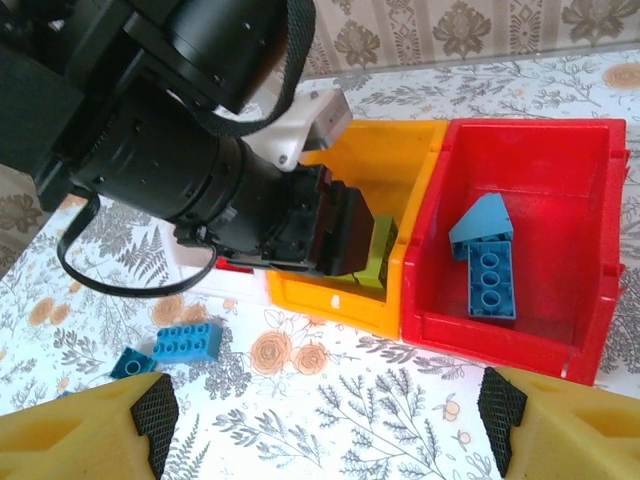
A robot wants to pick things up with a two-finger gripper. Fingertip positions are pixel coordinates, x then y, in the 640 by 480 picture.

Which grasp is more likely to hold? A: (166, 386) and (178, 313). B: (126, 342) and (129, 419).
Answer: A

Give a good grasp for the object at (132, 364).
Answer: [[172, 376], [177, 322]]

